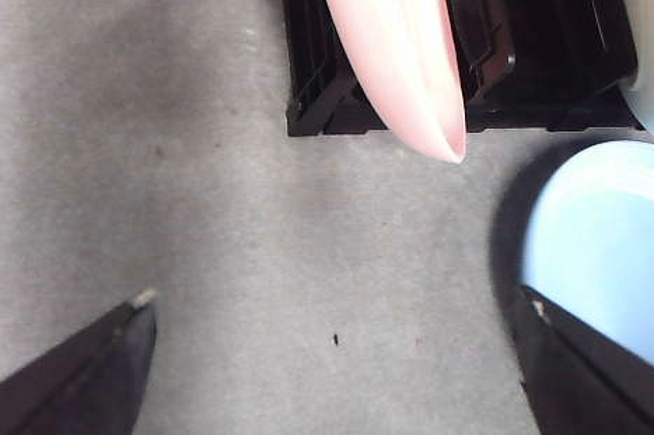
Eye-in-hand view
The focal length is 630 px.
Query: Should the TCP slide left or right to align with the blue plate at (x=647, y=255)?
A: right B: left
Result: A
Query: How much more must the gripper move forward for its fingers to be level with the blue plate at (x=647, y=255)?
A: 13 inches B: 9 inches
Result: B
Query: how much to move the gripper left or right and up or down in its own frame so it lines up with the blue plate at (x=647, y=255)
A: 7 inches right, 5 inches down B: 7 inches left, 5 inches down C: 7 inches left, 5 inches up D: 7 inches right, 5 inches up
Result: A
